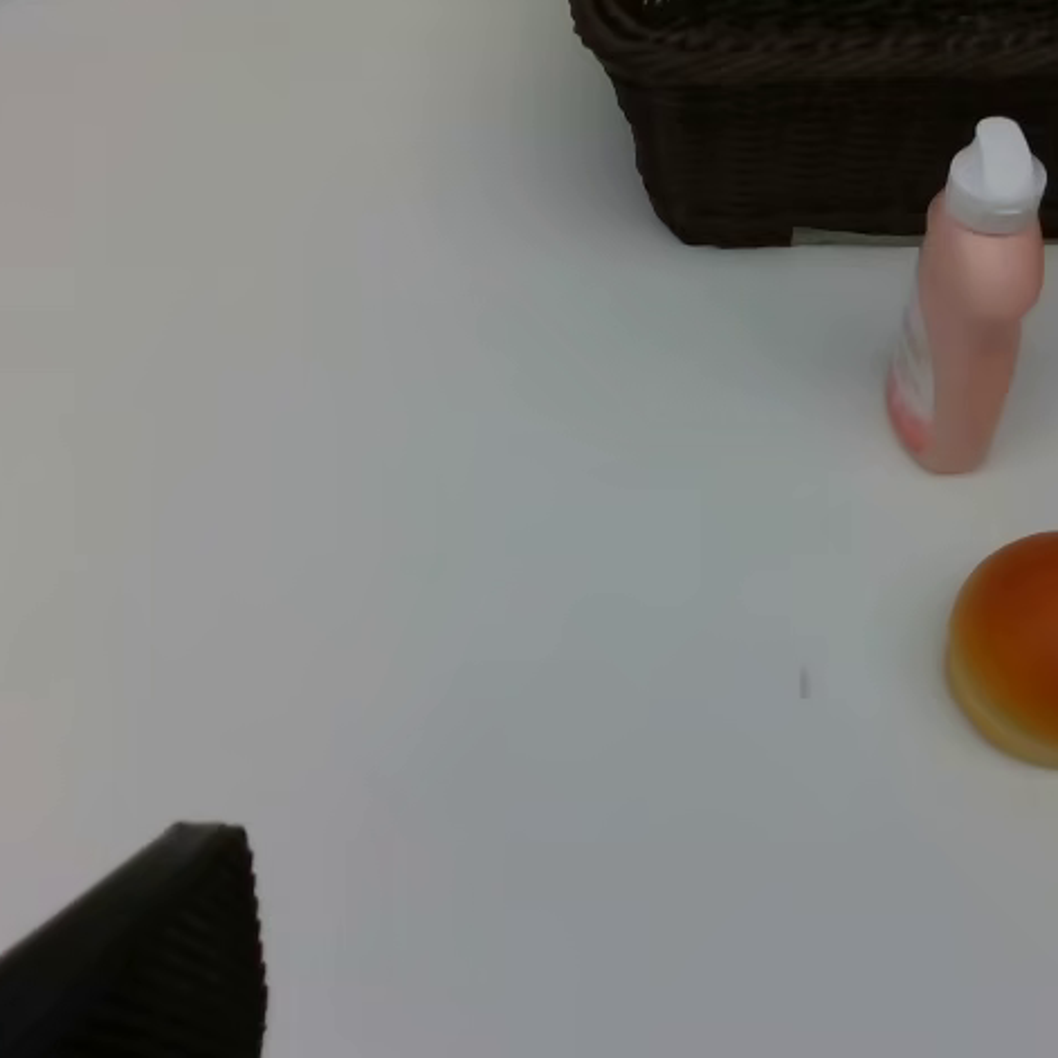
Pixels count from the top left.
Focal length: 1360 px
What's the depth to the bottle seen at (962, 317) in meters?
approximately 0.421 m
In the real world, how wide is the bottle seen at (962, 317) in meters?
approximately 0.036 m
